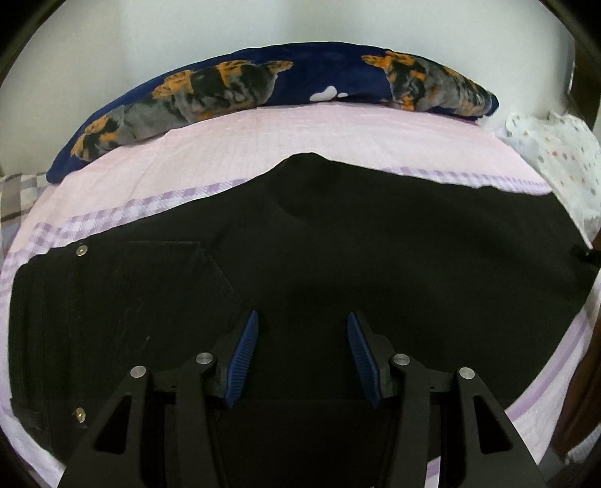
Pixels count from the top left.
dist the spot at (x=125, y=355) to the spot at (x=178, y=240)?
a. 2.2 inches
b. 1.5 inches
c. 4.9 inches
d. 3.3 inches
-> d
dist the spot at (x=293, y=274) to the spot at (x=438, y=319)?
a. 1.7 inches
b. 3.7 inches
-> b
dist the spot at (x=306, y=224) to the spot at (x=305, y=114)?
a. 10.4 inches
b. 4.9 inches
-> a
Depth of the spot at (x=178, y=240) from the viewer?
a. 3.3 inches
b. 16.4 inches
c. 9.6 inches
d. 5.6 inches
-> d
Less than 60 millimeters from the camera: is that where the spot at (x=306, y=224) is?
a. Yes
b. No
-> b
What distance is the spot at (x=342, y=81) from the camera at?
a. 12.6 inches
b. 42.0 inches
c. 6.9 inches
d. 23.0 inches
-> a
